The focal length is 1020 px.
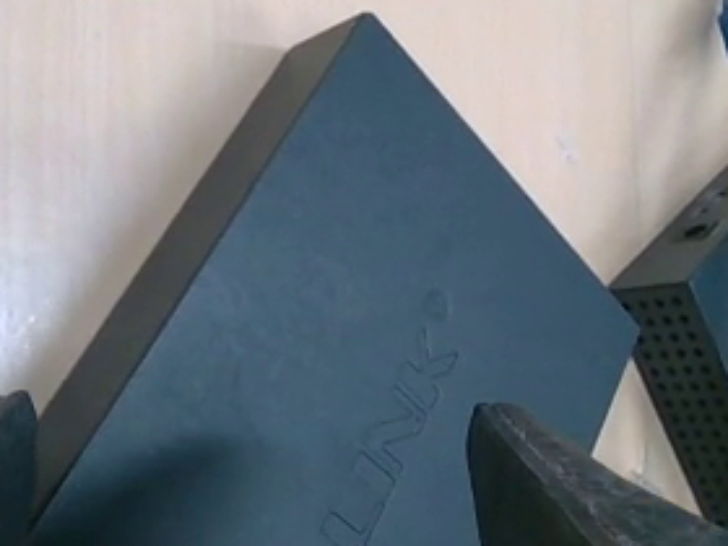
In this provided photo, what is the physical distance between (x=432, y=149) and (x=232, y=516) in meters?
0.08

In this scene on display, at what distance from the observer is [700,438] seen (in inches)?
10.59

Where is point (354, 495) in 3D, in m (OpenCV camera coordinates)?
(-0.002, 0.038, 0.174)

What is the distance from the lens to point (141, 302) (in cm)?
16.6

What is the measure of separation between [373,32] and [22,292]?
0.258 ft

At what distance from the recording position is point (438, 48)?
0.24 metres

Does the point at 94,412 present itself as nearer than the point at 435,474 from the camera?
Yes

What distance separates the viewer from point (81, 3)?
0.18 meters

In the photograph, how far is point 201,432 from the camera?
156 mm

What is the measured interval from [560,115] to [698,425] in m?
0.09

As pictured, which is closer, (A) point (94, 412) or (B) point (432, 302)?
(A) point (94, 412)

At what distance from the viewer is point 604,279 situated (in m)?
0.27

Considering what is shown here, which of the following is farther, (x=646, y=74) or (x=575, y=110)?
(x=646, y=74)

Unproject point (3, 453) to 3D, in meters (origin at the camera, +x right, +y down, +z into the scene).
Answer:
(-0.047, 0.023, 0.128)

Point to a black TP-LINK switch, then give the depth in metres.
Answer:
[289, 534], 0.164 metres

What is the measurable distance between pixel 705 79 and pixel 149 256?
196 millimetres

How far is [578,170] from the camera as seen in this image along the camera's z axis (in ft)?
0.87

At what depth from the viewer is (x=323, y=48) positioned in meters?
0.19
